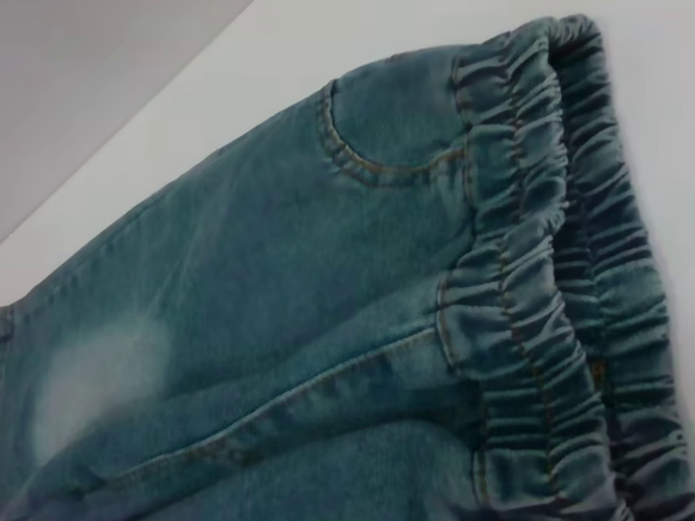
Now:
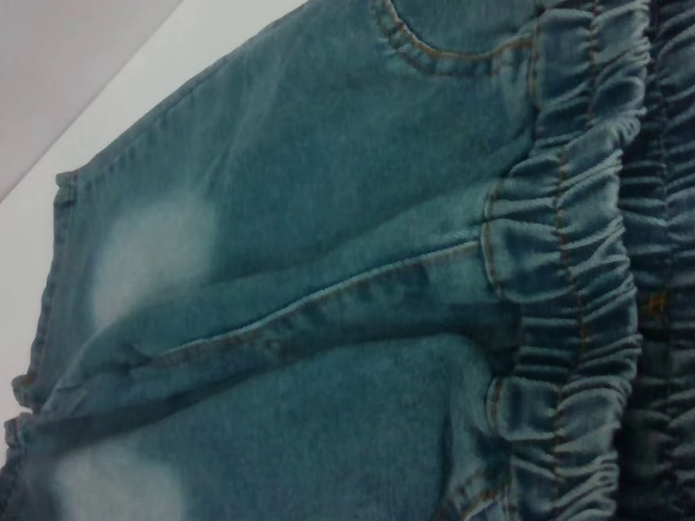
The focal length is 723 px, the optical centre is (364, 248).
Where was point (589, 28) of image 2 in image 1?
[512, 139]
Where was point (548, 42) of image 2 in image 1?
[478, 152]
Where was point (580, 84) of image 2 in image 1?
[510, 185]
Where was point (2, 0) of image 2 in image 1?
out of view
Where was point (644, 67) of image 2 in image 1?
[563, 168]
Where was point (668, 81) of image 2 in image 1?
[583, 180]
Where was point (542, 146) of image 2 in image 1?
[483, 239]
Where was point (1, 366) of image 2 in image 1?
out of view
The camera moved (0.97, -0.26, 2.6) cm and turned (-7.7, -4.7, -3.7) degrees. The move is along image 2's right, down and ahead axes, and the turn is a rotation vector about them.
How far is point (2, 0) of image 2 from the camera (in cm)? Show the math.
In image 1: out of view, so can't triangulate
Depth ≈ 47.0 cm
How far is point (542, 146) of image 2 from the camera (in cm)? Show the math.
In image 1: (483, 239)
Lens distortion: small
Corrected for the turn = (483, 239) rotated by (7.7, 4.7, 3.7) degrees = (550, 150)
Shift in x = 550 − 542 = 8 px, too small to triangulate
Depth ≈ 23.5 cm
